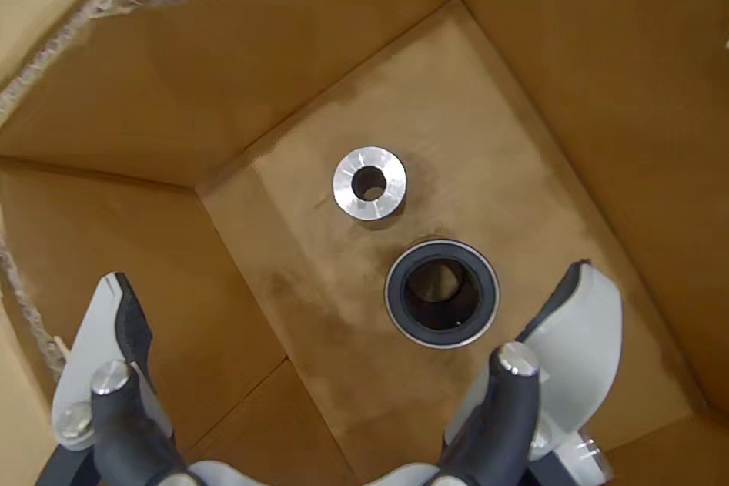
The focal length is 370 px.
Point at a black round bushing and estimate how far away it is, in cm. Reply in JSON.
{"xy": [443, 289], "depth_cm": 22.3}
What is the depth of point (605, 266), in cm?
20.5
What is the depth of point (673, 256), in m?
0.155
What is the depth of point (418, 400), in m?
0.238
